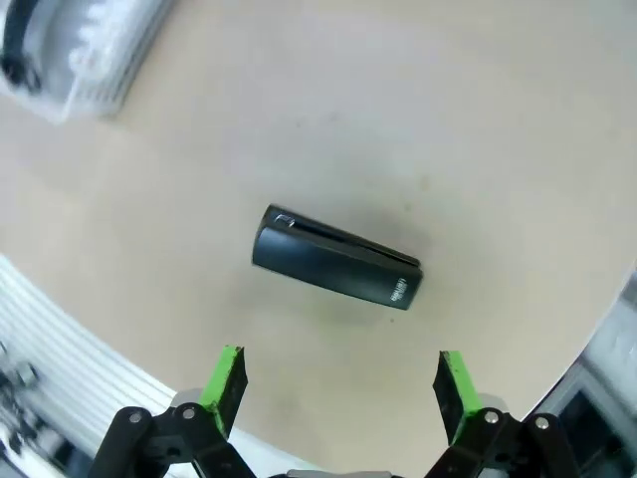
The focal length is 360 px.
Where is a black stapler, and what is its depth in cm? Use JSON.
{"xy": [297, 246], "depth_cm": 21.9}
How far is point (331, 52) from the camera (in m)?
0.23
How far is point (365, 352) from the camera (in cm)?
28.5
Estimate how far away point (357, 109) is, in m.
0.24
